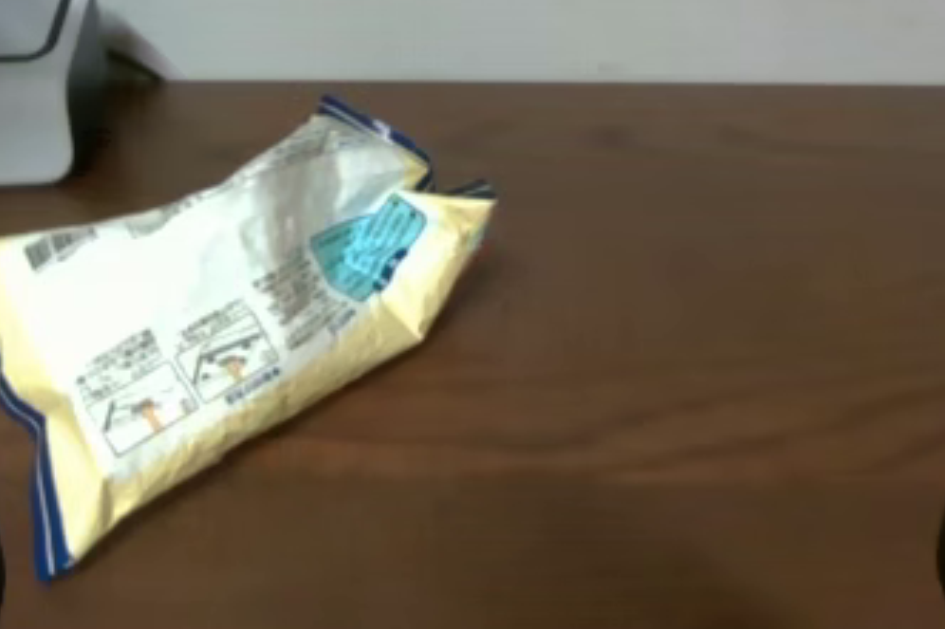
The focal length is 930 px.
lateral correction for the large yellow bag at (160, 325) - Left: 102 millimetres.
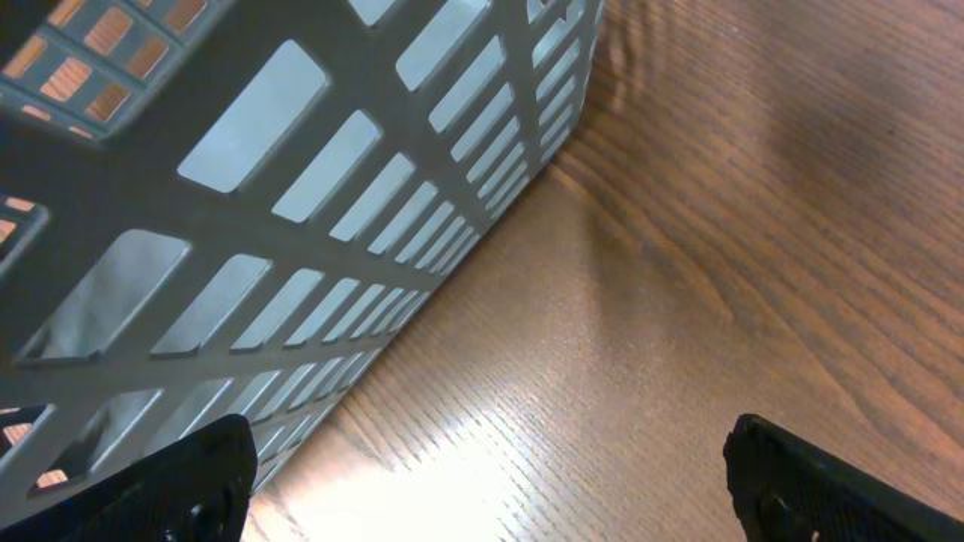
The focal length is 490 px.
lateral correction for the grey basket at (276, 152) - Left: 35 millimetres.
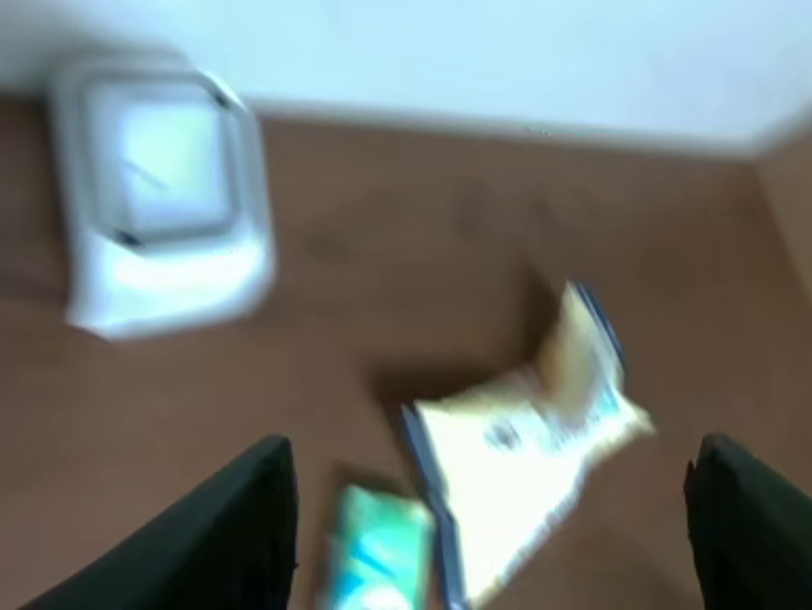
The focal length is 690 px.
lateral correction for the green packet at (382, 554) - Left: 59 millimetres.
